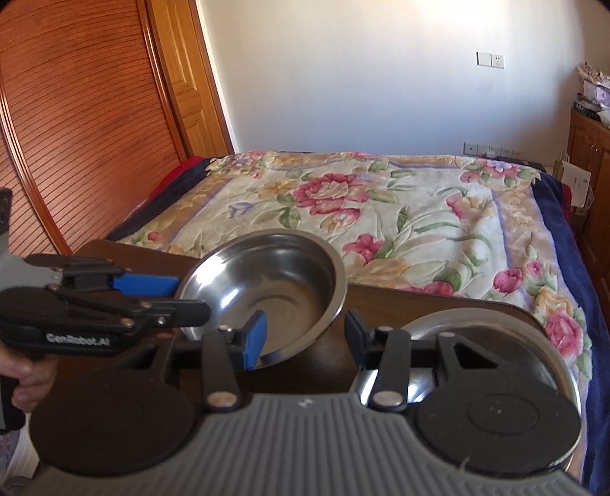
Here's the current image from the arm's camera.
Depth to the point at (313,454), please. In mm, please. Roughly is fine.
41

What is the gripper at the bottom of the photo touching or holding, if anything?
A metal bowl, on the right

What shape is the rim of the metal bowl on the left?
The rim of the bowl is round.

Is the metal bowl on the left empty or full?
Empty

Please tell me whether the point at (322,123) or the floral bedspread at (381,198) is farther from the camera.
point at (322,123)

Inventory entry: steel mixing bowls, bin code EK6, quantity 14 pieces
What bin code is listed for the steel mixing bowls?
EK6

